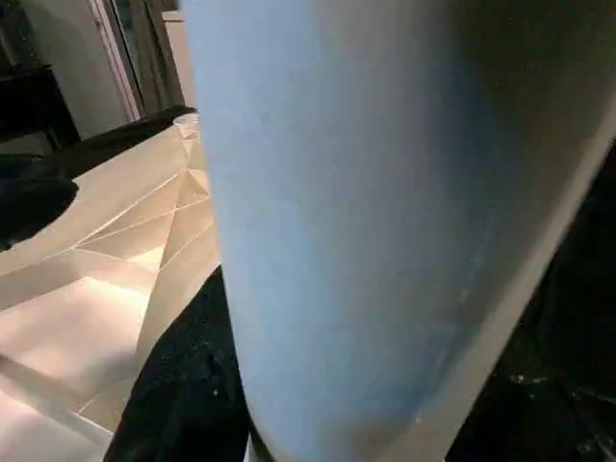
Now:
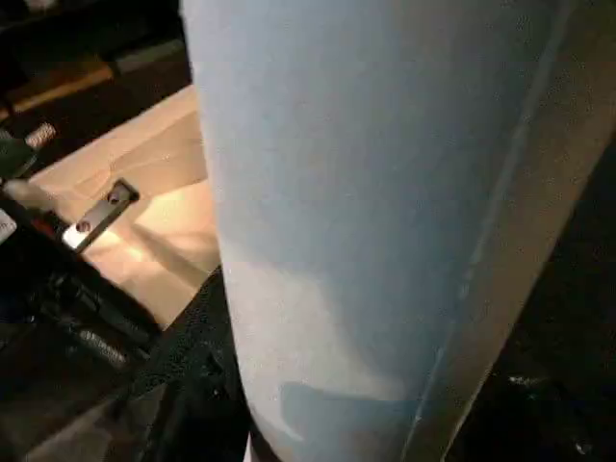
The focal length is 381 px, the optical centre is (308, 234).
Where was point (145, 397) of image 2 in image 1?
on the gripper
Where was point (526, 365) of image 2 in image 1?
on the gripper
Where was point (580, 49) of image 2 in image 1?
on the gripper
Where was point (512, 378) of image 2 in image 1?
on the gripper
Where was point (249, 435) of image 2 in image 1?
on the gripper
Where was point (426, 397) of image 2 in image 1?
on the gripper
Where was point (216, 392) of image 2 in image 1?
on the gripper
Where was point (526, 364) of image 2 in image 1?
on the gripper
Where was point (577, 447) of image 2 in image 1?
on the gripper
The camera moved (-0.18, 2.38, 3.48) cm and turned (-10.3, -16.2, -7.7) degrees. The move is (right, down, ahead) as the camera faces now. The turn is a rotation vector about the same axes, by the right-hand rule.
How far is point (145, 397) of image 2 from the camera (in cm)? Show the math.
Match in image 1: it moves with the camera, so can't triangulate
Depth by eye: about 6.3 cm
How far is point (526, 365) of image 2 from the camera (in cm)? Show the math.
Match in image 1: it moves with the camera, so can't triangulate
Depth by eye: about 6.6 cm
